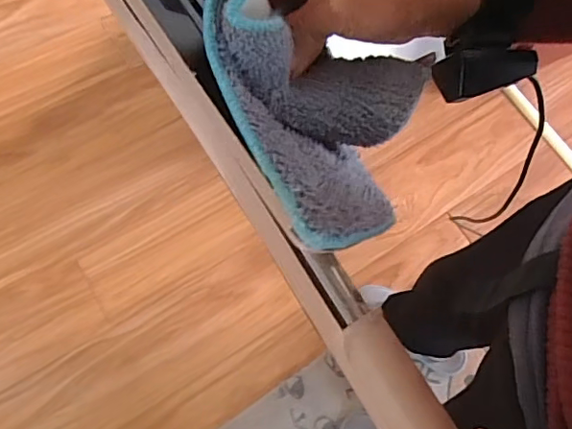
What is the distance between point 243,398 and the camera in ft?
3.94

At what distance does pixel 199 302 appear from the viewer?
1.25m

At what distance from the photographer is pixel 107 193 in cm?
130.3

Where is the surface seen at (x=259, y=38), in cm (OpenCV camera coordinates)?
(-1.3, -9.0, 27.2)

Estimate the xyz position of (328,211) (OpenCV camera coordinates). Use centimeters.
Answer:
(2.3, -0.2, 27.6)

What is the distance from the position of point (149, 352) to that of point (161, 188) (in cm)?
37.0

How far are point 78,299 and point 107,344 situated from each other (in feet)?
0.38

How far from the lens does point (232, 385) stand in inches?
47.53

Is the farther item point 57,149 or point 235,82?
point 57,149

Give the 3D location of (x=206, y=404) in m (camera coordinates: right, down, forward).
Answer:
(-0.161, 0.401, 1.188)

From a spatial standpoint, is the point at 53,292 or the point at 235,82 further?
the point at 53,292

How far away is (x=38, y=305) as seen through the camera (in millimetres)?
1214

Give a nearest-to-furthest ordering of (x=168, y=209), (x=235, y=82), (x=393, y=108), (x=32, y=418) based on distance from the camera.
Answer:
(x=235, y=82) < (x=393, y=108) < (x=32, y=418) < (x=168, y=209)

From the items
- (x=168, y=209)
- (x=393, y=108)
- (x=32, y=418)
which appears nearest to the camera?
(x=393, y=108)

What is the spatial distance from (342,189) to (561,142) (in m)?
1.27

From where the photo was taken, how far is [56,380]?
117.1 cm

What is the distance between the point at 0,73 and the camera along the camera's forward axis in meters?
1.33

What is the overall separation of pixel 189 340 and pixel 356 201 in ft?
3.24

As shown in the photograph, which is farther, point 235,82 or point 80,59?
point 80,59

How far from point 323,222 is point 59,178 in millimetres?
1167

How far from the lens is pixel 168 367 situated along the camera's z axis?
1203 mm

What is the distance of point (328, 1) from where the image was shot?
0.29 metres

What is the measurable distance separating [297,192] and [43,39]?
130.3cm
